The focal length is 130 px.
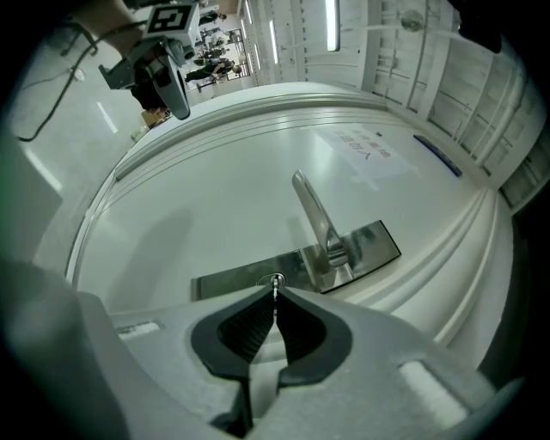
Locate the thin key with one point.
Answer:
[276,285]

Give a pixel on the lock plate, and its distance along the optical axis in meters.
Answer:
(225,278), 0.169 meters

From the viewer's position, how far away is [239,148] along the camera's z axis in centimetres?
38.1

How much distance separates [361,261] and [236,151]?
1.383ft

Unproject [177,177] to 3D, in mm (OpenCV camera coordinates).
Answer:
(-320, -135, 354)

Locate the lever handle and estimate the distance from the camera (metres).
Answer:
(314, 214), 0.139 metres

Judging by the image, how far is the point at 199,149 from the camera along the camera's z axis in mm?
439

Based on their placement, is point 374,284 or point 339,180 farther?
point 339,180

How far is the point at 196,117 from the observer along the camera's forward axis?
1.907 ft

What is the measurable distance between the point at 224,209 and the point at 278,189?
11.7 cm

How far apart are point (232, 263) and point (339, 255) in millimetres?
150

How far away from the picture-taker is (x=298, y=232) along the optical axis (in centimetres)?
20.4

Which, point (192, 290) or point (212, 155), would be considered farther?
point (212, 155)

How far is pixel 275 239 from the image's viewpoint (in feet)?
0.664

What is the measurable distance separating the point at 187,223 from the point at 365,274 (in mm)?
330

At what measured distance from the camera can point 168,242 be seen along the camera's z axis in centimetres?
22.4

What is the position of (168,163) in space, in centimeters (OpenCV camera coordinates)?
(-45.2, -23.4, 43.4)

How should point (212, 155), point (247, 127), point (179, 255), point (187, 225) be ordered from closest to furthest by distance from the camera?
1. point (179, 255)
2. point (187, 225)
3. point (212, 155)
4. point (247, 127)

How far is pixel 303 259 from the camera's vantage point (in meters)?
0.171

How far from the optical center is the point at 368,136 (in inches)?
14.21
